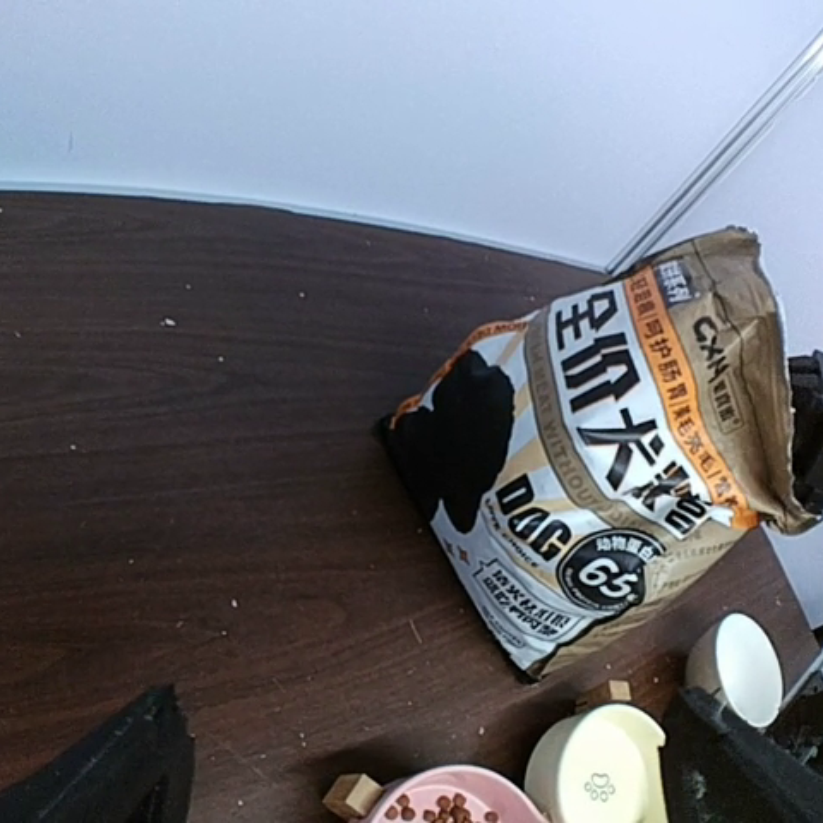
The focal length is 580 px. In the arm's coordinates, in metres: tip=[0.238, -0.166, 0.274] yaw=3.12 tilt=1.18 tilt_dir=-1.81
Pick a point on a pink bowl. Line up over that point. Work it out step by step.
Pink bowl: at (487, 792)
Spot straight below the gripper: (209, 785)
Gap right in the image ≈ 0.165 m
Gap up in the image ≈ 0.009 m
Image right, in the arm's axes = (cos(yaw), sin(yaw)) = (cos(3.12), sin(3.12)) = (-1.000, 0.022)
Image up, in the arm's axes = (-sin(yaw), cos(yaw)) = (-0.022, -1.000)
Move = gap right × image right + gap up × image up = 0.165 × (-1.000, 0.022) + 0.009 × (-0.022, -1.000) = (-0.165, -0.005) m
New position = tip + move = (0.238, -0.166) + (-0.165, -0.005) = (0.073, -0.171) m
Distance to move = √((-0.165)² + (-0.005)²) = 0.165 m
Lined up already (within 0.02 m)? 0.165 ≥ 0.02, so no
